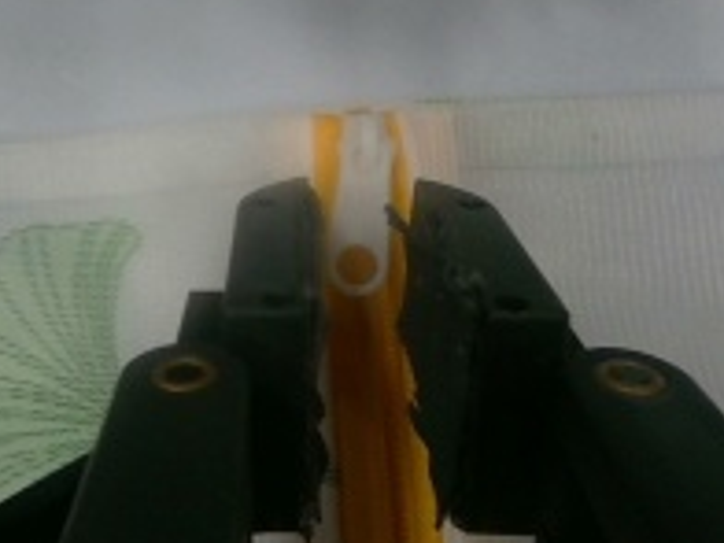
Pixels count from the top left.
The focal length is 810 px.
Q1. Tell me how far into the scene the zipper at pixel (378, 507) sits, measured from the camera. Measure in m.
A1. around 0.092 meters

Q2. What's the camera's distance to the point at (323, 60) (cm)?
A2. around 13.1 centimeters

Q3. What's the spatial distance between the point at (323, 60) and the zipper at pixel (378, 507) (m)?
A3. around 0.073 meters

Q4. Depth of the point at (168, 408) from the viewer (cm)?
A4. around 6.2 centimeters

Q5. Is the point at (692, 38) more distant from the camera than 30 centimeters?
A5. no

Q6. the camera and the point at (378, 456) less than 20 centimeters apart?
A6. yes

